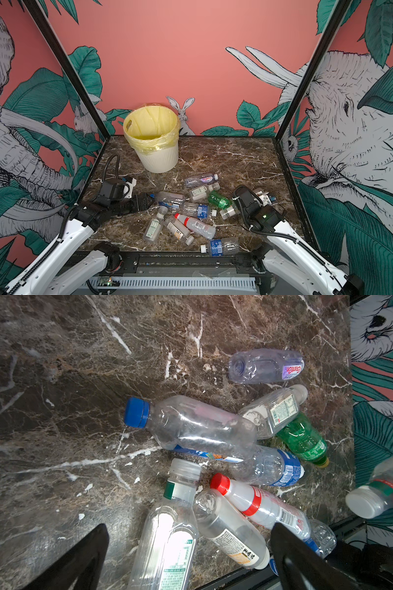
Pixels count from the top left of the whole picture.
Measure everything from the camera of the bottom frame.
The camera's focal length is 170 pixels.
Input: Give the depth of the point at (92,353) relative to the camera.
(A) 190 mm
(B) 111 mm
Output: (A) 190 mm
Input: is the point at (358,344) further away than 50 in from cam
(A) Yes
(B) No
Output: (B) No
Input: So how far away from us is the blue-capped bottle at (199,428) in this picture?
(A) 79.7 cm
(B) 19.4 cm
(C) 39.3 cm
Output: (B) 19.4 cm
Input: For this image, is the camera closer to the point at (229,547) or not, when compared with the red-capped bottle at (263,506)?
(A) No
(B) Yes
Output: (B) Yes
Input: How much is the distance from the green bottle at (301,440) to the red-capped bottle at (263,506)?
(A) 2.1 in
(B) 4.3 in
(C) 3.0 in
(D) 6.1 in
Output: (D) 6.1 in
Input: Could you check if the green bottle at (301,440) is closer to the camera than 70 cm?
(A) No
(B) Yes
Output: (B) Yes
